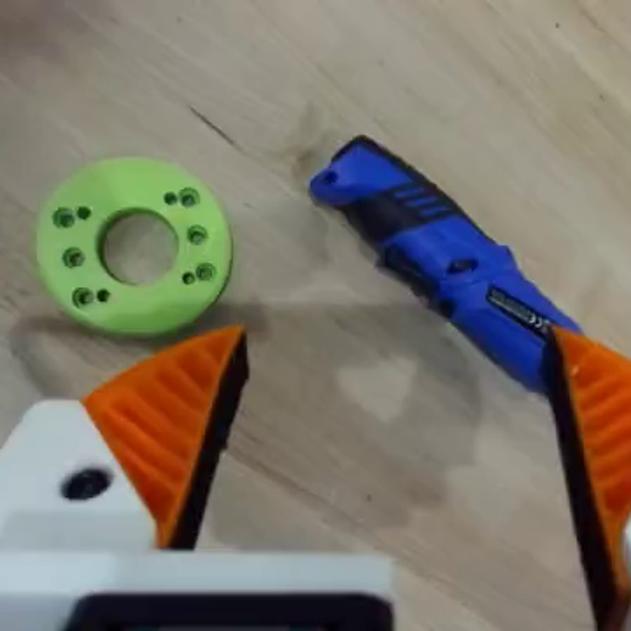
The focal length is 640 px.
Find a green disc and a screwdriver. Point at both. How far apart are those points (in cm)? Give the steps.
Green disc: at (135, 246), depth ~ 31.8 cm
Screwdriver: at (447, 265), depth ~ 32.3 cm
Offset across the image ~ 15.5 cm
Depth offset = 32.3 - 31.8 = 0.5 cm
Total distance = sqrt(offset across the image**2 + depth offset**2) = sqrt(15.5**2 + 0.5**2) = 15.5 cm
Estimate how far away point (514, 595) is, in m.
0.382
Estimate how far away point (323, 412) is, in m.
0.350
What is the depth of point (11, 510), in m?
0.111
